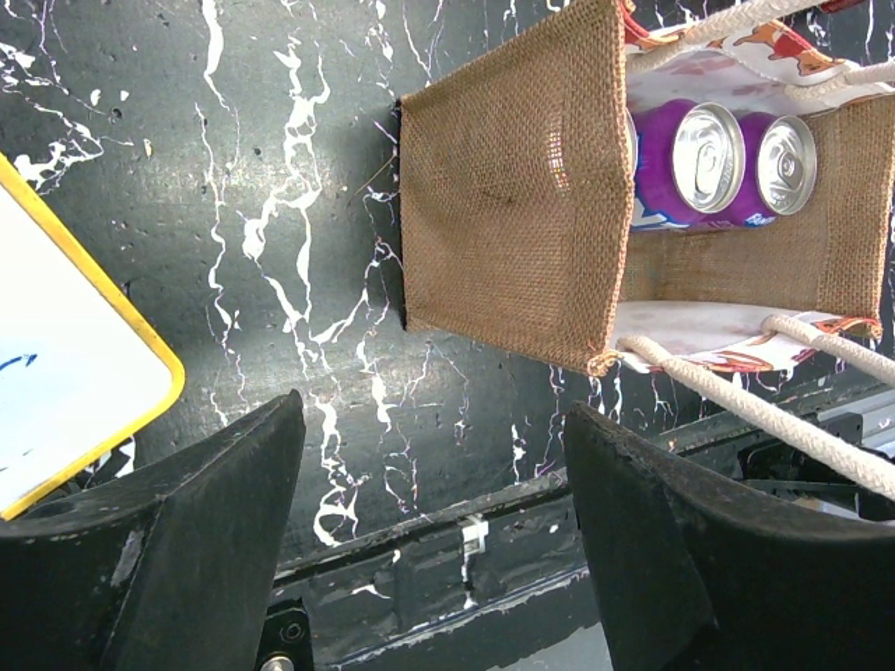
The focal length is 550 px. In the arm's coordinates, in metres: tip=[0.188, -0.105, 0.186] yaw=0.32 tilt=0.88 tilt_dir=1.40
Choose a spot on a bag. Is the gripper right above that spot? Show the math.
Bag: at (523, 262)
Spot straight below the gripper: (281, 340)
Error right in the picture ≈ 0.080 m
Error up in the picture ≈ 0.041 m
Picture right, in the arm's axes = (cos(yaw), sin(yaw)) = (cos(0.32), sin(0.32)) = (0.949, 0.315)
Picture up, in the arm's axes = (-sin(yaw), cos(yaw)) = (-0.315, 0.949)
Move = error right * picture right + error up * picture up = 0.080 * (0.949, 0.315) + 0.041 * (-0.315, 0.949) = (0.063, 0.064) m
Target = tip + move = (0.188, -0.105) + (0.063, 0.064) = (0.251, -0.041) m
Distance to move = sqrt(0.063^2 + 0.064^2) = 0.090 m
Lined up (within 0.02 m)? 0.090 >= 0.02, so no
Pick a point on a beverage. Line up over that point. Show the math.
Beverage: at (691, 161)
Spot straight below the gripper: (281, 340)
Error right in the picture ≈ 0.173 m
Error up in the picture ≈ 0.091 m
Picture right, in the arm's axes = (cos(yaw), sin(yaw)) = (cos(0.32), sin(0.32)) = (0.949, 0.315)
Picture up, in the arm's axes = (-sin(yaw), cos(yaw)) = (-0.315, 0.949)
Move = error right * picture right + error up * picture up = 0.173 * (0.949, 0.315) + 0.091 * (-0.315, 0.949) = (0.136, 0.141) m
Target = tip + move = (0.188, -0.105) + (0.136, 0.141) = (0.324, 0.036) m
Distance to move = sqrt(0.136^2 + 0.141^2) = 0.196 m
Lined up before moving (within 0.02 m)? 0.196 >= 0.02, so no
